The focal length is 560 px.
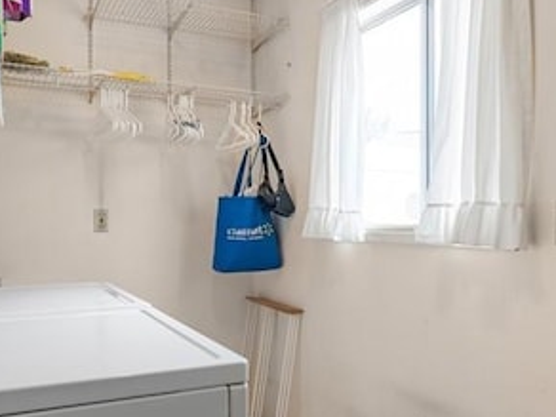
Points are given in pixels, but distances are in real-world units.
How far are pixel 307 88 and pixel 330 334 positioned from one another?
122 centimetres

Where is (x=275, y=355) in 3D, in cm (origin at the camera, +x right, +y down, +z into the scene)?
(-1, 82, 308)

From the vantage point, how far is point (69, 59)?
9.63ft

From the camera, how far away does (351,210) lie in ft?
7.69

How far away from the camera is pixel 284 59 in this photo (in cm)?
302

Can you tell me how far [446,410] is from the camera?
191 centimetres

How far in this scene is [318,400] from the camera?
270cm

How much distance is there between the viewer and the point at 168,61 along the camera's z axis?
3.16 m

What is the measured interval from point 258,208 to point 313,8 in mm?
1025

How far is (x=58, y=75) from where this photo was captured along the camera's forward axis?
2695mm

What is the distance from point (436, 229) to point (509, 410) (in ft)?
1.95

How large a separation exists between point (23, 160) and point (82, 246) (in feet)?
1.69

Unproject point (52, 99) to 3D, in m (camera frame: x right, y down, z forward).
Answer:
(-1.15, -0.55, 2.90)

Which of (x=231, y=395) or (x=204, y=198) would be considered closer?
(x=231, y=395)

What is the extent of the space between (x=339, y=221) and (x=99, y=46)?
5.36 feet

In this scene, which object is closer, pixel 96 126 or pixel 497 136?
pixel 497 136

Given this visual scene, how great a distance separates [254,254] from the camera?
2856 mm

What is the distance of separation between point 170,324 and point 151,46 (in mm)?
2216

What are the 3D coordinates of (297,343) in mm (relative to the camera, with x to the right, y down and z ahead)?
(106, 702, 2865)

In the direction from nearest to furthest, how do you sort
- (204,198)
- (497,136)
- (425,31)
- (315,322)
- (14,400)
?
(14,400), (497,136), (425,31), (315,322), (204,198)

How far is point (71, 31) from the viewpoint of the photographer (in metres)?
2.94

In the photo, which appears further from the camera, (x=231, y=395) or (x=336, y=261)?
(x=336, y=261)

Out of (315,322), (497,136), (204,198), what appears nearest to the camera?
(497,136)
